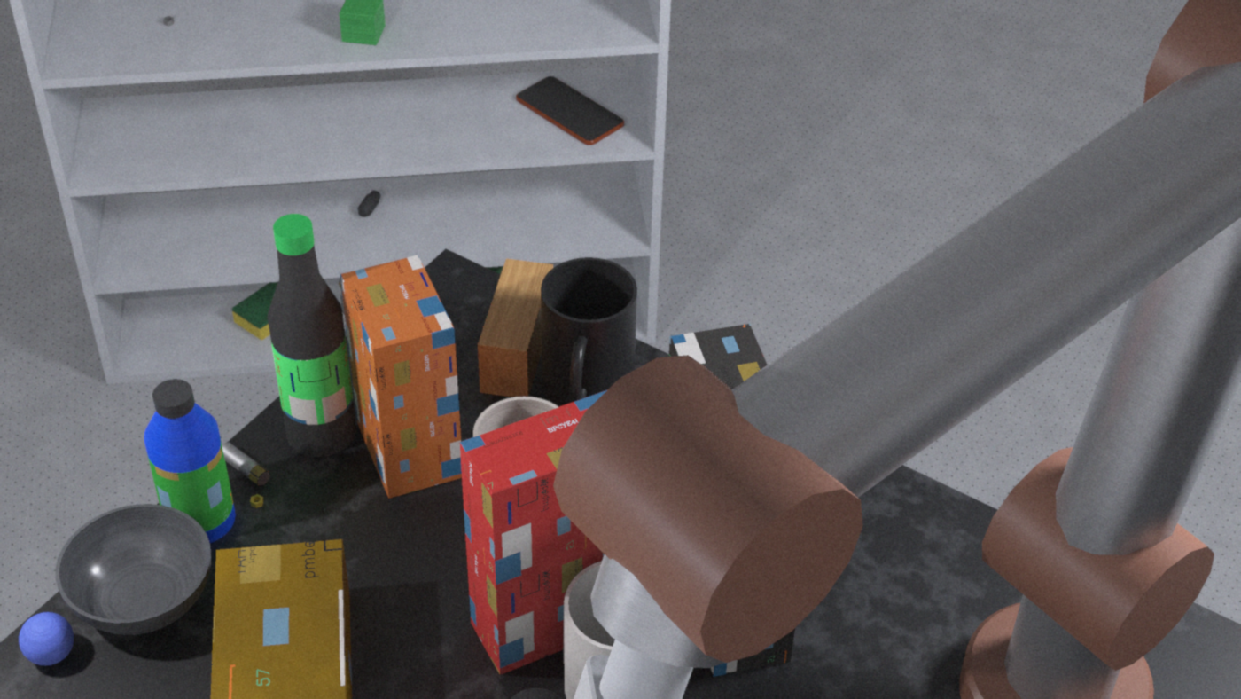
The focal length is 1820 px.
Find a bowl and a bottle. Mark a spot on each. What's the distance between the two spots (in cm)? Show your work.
Bowl: at (134, 569), depth: about 144.6 cm
Bottle: at (309, 347), depth: about 145.2 cm
Gap in the image plane: about 22.4 cm
Depth gap = 145.2 - 144.6 = 0.6 cm
Distance = sqrt(gap in the image plane^2 + depth gap^2) = sqrt(22.4^2 + 0.6^2) = 22.4 cm
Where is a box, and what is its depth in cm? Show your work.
Pixel: (403, 374)
Edge pixels: (392, 262), (419, 489)
Apparent span = sqrt((419 - 392)^2 + (489 - 262)^2) = 229 px
Physical span: about 19.5 cm
Distance = focal length * physical span / apparent span = 1820 * 19.5 / 229 = 155.0 cm
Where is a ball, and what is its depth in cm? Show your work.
Pixel: (46, 639)
Edge pixels: (19, 638), (73, 638)
Apparent span = 73 - 19 = 54 px
Physical span: about 3.9 cm
Distance = focal length * physical span / apparent span = 1820 * 3.9 / 54 = 131.4 cm
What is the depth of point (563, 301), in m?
1.586
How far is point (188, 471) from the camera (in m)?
1.409
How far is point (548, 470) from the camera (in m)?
1.254
